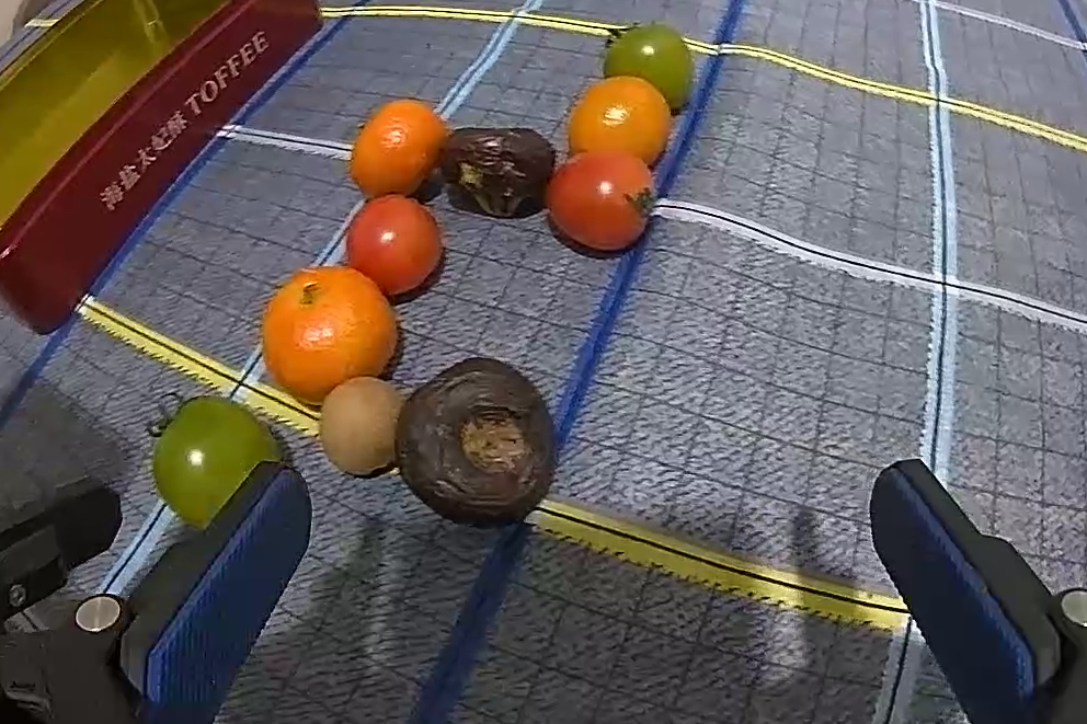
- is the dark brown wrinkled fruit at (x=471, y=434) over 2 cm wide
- Yep
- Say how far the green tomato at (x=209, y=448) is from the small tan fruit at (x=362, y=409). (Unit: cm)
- Around 4.2 cm
